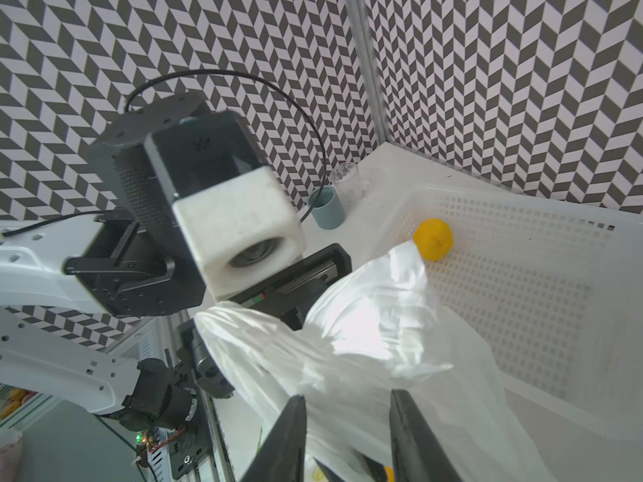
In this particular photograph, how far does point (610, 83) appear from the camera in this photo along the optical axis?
349mm

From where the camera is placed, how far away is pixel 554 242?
398 millimetres

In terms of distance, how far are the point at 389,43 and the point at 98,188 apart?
0.671 metres

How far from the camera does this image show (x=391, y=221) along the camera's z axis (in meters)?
0.512

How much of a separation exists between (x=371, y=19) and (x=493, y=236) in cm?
51.5

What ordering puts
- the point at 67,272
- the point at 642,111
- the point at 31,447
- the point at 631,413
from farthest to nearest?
the point at 31,447, the point at 642,111, the point at 631,413, the point at 67,272

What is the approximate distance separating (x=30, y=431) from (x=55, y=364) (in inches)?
18.67

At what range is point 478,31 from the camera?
446 mm

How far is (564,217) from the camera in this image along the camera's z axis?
375 mm

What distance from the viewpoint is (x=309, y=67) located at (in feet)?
2.113

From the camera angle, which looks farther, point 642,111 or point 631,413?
point 642,111

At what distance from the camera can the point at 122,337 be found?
677 mm

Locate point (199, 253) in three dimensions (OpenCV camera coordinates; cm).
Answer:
(-4.0, 0.4, 9.0)

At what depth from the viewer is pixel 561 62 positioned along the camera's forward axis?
0.379 meters

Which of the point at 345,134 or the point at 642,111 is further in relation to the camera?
the point at 345,134

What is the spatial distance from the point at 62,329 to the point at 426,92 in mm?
950

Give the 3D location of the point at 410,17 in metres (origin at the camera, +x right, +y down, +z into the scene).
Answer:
(0.174, -0.404, 0.532)

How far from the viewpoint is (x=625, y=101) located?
0.346 m

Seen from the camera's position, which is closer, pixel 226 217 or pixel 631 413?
pixel 226 217

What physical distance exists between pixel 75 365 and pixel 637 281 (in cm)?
71.4

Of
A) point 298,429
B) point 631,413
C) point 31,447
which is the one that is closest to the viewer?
point 298,429

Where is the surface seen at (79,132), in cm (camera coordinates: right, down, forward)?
(-42.2, -17.6, 48.6)

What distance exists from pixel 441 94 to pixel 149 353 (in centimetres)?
83.8
